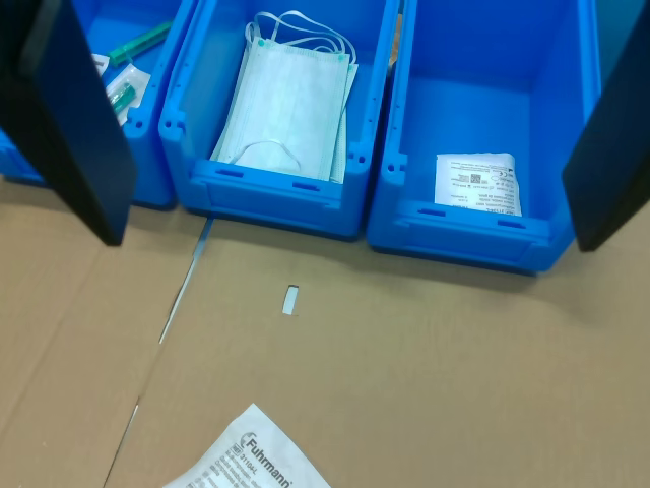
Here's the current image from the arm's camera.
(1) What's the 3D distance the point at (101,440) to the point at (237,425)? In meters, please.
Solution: Somewhere around 0.093 meters.
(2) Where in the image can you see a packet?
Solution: (252,459)
